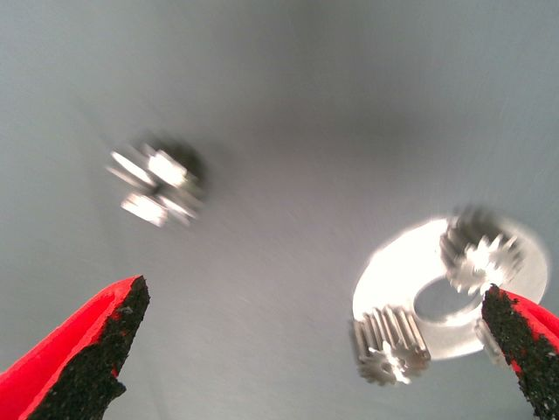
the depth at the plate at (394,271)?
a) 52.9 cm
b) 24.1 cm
b
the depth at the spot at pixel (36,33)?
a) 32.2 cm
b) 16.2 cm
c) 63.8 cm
b
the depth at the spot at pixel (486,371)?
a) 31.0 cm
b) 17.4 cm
a
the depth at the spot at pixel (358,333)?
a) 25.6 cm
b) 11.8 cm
a
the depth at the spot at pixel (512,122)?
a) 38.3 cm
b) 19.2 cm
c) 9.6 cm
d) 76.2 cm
b
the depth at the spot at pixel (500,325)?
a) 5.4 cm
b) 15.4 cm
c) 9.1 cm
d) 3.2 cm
c
